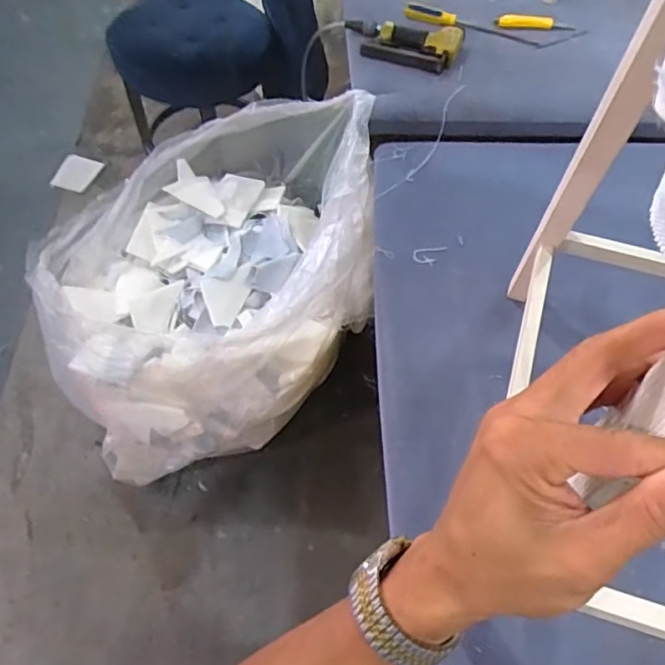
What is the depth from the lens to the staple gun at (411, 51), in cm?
114.3
